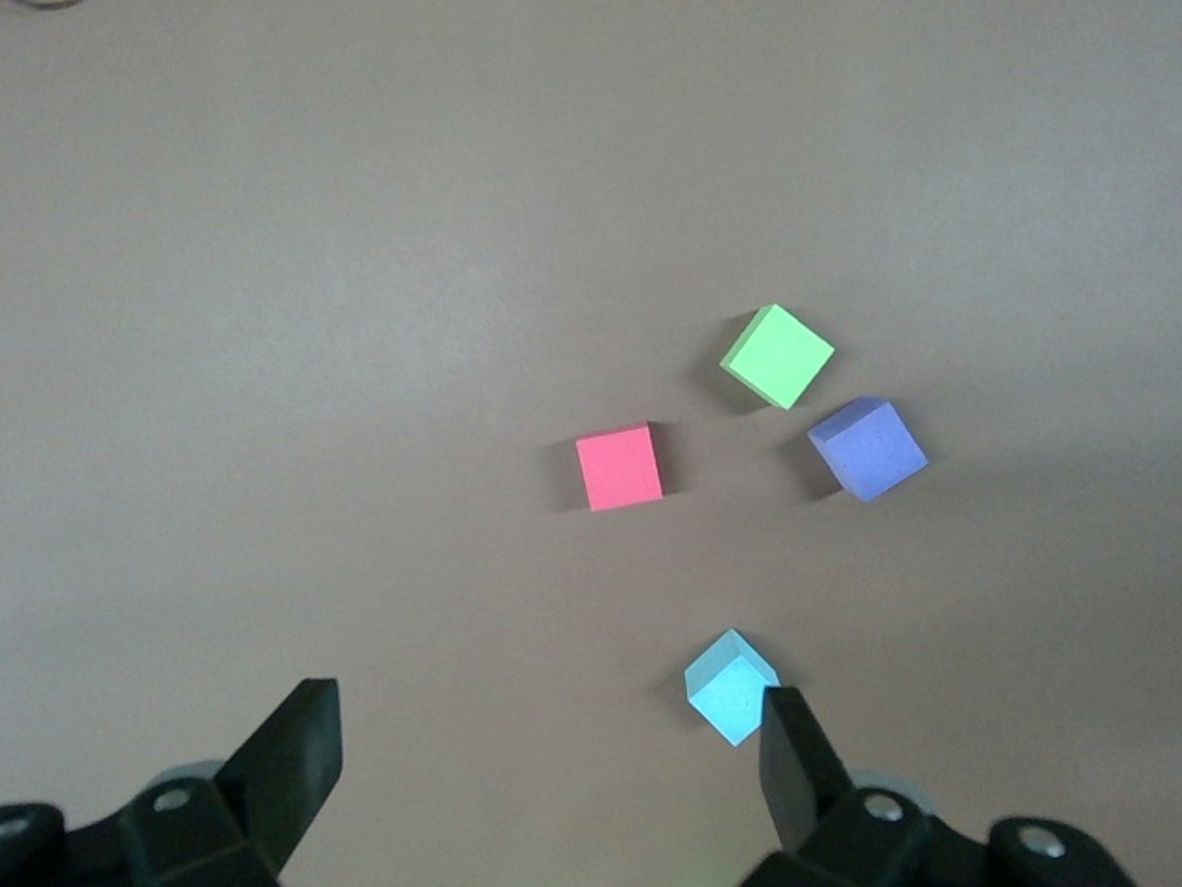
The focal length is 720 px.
Prompt: Should the purple block at (x=863, y=442) be moved right or left so that it lands in the horizontal middle of the photo?
Response: left

Prompt: Is the green block at (x=778, y=355) too wide to fit in the gripper, which opens to 2.9 cm? Reply YES or NO.
Response: YES

Prompt: Is the purple block at (x=863, y=442) skinnier than 5 cm? Reply YES or NO.
Response: NO

Prompt: To be horizontally centred in the wrist-camera photo, does the green block at (x=778, y=355) need to move right or left?
Response: left

